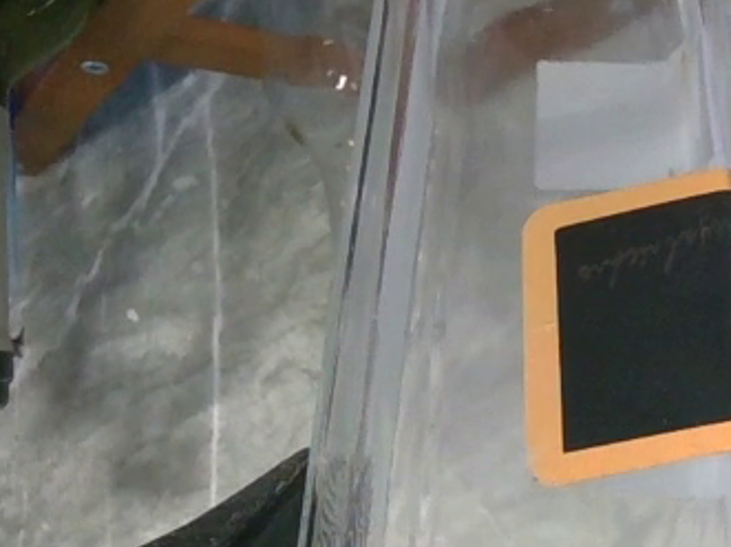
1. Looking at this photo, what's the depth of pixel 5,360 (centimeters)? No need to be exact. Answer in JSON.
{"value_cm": 24}
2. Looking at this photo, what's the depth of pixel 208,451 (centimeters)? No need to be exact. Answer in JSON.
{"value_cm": 38}
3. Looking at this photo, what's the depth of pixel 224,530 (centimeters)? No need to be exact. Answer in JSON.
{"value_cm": 12}
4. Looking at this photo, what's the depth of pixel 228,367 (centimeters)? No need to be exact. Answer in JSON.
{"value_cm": 38}
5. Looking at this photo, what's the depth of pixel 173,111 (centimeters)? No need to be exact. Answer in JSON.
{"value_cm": 41}
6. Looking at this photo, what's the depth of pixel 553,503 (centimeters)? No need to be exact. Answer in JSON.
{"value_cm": 11}
